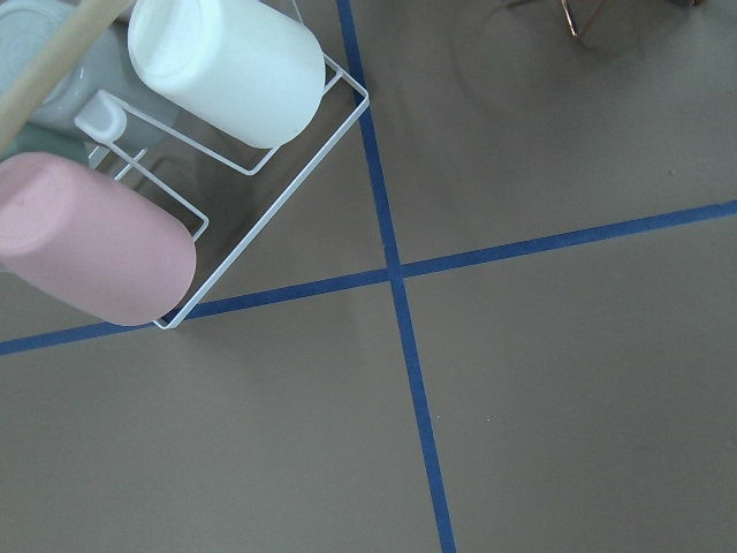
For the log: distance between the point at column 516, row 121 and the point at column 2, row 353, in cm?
43.4 cm
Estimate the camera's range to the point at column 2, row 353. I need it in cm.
41.9 cm
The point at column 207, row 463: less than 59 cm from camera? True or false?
True
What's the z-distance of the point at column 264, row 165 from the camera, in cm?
40.9 cm
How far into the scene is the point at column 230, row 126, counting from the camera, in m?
0.292 m
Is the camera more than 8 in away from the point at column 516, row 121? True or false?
True
